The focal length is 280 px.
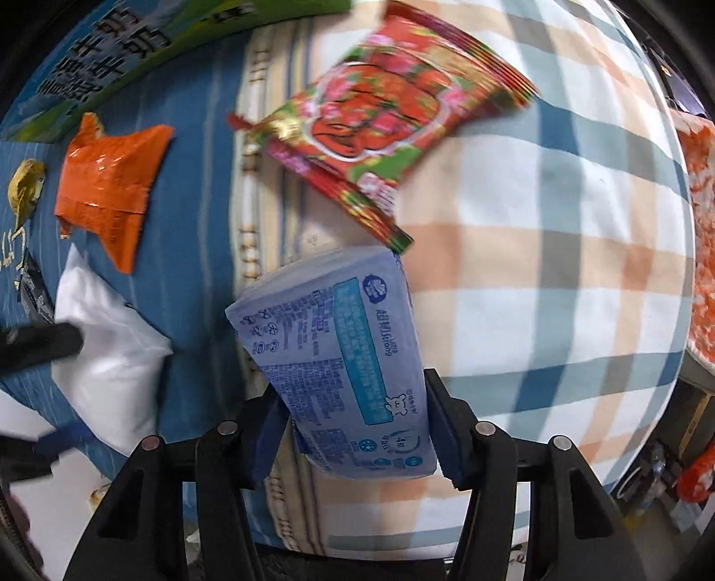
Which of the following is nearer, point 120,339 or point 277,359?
point 277,359

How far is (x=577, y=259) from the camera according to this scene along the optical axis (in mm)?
130

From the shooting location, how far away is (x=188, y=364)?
16.2cm

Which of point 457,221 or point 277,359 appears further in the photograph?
point 457,221

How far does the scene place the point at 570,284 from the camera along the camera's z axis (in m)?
0.134

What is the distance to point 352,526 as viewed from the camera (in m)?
0.182

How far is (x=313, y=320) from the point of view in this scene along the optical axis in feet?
0.281

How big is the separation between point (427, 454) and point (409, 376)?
4.0cm

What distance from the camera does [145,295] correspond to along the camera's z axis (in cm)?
15.5

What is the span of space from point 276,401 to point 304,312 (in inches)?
1.38

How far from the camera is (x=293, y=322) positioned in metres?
0.088

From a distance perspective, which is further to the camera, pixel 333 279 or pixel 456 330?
pixel 456 330

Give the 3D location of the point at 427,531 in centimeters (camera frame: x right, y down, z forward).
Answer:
(6.5, 20.6, 17.8)

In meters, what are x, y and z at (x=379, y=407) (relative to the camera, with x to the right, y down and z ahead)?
(0.008, 0.036, 0.089)

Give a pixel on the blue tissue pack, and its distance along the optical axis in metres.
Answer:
(339,357), 0.086 metres

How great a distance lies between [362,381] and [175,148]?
0.185m

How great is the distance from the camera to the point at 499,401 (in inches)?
5.96

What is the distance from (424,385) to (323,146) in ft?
0.358

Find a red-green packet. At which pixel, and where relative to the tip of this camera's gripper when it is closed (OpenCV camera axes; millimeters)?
[384,120], offset (12, -120, -23)

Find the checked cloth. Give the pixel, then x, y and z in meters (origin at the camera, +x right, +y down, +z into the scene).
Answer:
[558, 223], at (0.121, -0.047, 0.127)
